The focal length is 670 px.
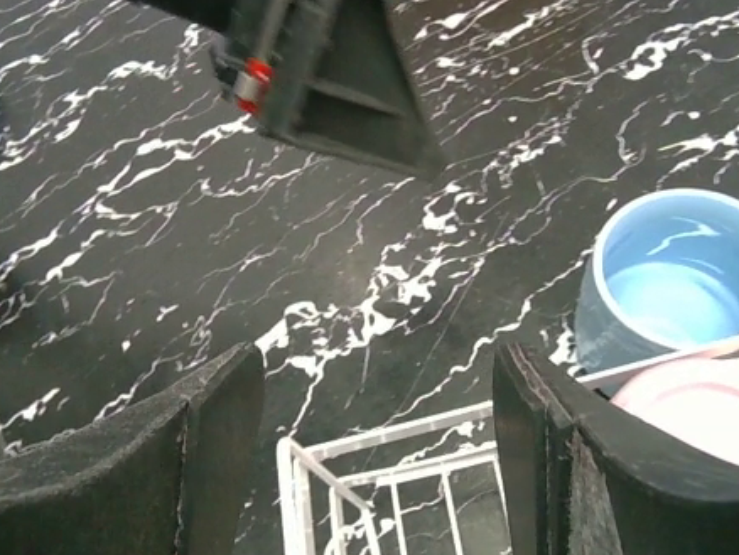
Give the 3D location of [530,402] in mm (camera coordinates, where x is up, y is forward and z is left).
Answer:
(-21, 108, -27)

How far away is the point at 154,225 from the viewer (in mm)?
509

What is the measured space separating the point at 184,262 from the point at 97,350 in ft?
0.27

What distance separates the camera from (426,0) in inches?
22.34

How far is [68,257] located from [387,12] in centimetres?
36.8

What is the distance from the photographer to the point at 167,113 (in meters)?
0.57

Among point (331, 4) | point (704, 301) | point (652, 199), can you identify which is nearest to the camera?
point (331, 4)

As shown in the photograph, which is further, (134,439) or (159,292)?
(159,292)

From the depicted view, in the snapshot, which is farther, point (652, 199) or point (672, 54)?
point (672, 54)

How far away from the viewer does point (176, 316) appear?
464mm

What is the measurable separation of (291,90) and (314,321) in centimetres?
21.9

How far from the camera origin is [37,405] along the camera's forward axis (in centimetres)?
45.4

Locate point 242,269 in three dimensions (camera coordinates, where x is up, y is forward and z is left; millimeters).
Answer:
(6, 471, 88)

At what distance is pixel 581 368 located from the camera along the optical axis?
0.38 meters

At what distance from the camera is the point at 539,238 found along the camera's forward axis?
1.403ft

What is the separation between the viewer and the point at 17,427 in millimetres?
450

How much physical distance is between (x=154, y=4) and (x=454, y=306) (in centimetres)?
24.2

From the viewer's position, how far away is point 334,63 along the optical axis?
0.25 m

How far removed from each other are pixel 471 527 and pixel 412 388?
0.09 m

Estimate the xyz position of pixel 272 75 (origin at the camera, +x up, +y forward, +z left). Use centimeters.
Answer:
(7.2, 23.9, 3.4)

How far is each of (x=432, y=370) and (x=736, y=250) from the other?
7.13 inches

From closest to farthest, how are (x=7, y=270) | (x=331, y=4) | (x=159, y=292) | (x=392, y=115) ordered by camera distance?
(x=331, y=4), (x=392, y=115), (x=159, y=292), (x=7, y=270)
